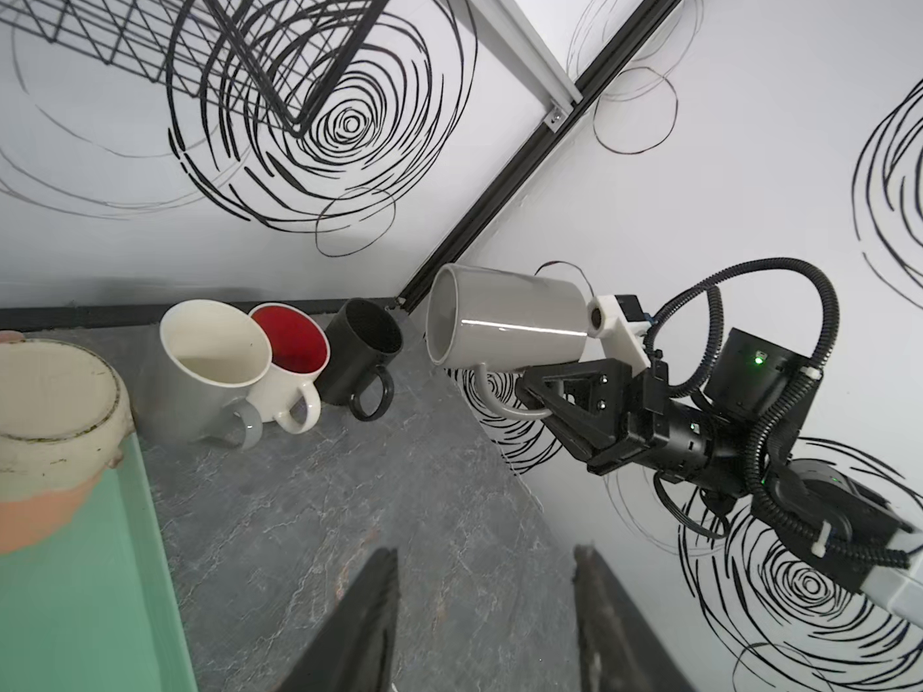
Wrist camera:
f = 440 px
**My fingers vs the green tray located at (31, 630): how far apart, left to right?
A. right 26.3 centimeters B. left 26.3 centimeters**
B. left 26.3 centimeters

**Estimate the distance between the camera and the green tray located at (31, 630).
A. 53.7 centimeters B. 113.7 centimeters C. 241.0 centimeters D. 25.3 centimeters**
D. 25.3 centimeters

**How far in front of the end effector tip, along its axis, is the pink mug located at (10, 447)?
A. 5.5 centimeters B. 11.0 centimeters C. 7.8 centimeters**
B. 11.0 centimeters

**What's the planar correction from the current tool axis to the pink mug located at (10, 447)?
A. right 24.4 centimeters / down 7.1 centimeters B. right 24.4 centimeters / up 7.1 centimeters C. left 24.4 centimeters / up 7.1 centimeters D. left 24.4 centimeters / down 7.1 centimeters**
D. left 24.4 centimeters / down 7.1 centimeters

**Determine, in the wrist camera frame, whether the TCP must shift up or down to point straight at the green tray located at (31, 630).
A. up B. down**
B. down

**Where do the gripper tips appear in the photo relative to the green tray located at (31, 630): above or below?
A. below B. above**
B. above

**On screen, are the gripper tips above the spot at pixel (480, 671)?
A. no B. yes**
B. yes

